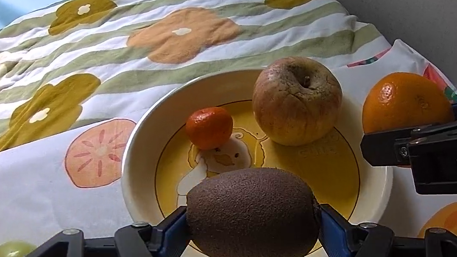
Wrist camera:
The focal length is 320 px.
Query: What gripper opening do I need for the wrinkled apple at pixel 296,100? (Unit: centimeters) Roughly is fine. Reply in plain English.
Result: The breadth of the wrinkled apple at pixel 296,100 is about 7 cm.
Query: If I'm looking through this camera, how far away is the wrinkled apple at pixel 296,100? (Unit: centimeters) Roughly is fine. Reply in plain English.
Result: In camera coordinates, the wrinkled apple at pixel 296,100 has a depth of 22 cm.
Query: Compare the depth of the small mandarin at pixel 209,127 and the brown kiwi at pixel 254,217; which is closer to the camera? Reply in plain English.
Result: For the small mandarin at pixel 209,127 versus the brown kiwi at pixel 254,217, closer to the camera is the brown kiwi.
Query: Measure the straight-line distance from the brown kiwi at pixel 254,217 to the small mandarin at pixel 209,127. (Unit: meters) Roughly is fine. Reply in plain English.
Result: A straight line from the brown kiwi at pixel 254,217 to the small mandarin at pixel 209,127 would be 0.13 m long.
